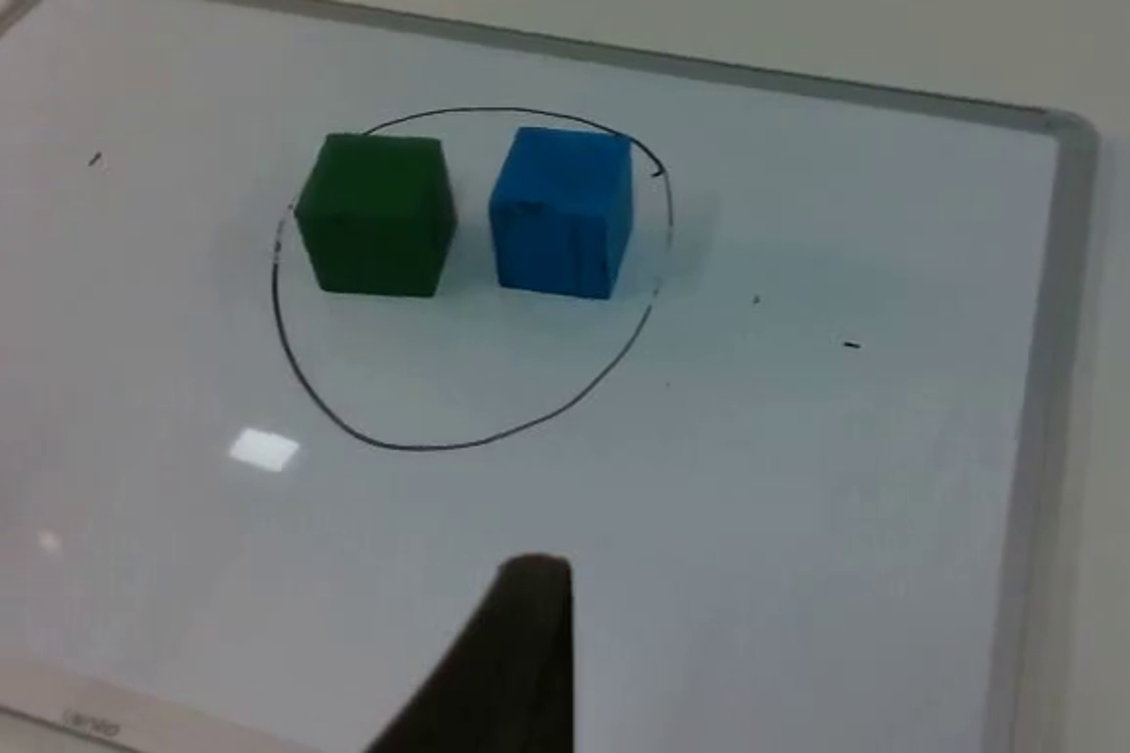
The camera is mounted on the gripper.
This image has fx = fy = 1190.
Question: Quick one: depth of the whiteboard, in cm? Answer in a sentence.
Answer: Relative to the camera, the whiteboard sits at a depth of 44.0cm.

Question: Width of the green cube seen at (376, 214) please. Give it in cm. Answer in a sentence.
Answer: From the image, the width of the green cube seen at (376, 214) is estimated at 6.9cm.

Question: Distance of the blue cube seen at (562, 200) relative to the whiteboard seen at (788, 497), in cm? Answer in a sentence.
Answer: The distance separating the whiteboard seen at (788, 497) and the blue cube seen at (562, 200) is roughly 14.7cm.

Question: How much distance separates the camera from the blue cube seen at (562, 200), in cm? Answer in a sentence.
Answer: The camera depth at the blue cube seen at (562, 200) is 47.7cm.

